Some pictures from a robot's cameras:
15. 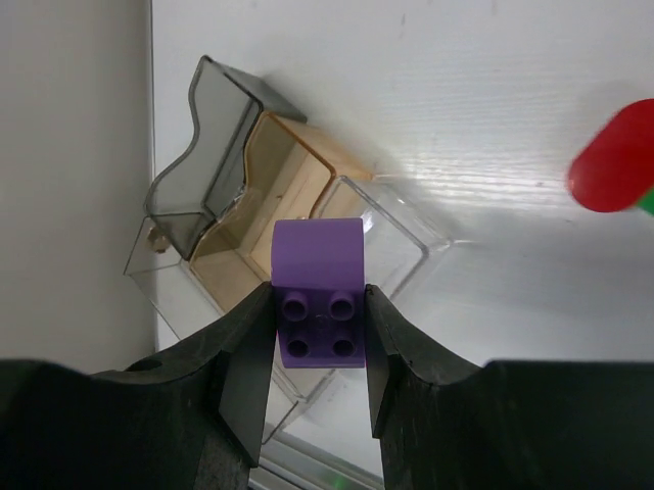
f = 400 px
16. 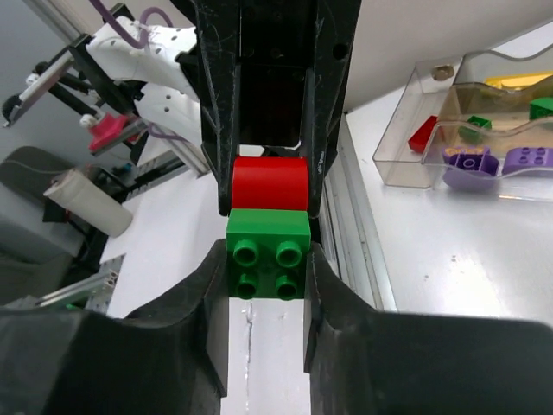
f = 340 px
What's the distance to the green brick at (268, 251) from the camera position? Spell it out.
Thirteen centimetres
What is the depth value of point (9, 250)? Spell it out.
Two hundred forty centimetres
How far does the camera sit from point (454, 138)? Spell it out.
Forty-nine centimetres
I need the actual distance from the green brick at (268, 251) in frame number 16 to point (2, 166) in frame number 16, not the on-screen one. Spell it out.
Two hundred eighty-four centimetres
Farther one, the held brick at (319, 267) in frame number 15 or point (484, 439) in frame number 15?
The held brick at (319, 267) in frame number 15
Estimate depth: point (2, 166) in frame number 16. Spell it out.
Two hundred twenty-four centimetres
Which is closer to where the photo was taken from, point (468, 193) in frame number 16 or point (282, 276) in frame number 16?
Point (282, 276) in frame number 16
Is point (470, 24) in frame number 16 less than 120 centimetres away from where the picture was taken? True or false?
True
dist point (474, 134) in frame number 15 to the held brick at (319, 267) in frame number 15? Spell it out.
Twenty centimetres
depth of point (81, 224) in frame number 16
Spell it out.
Two hundred seventy-one centimetres
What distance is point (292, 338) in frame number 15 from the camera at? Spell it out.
Fourteen centimetres
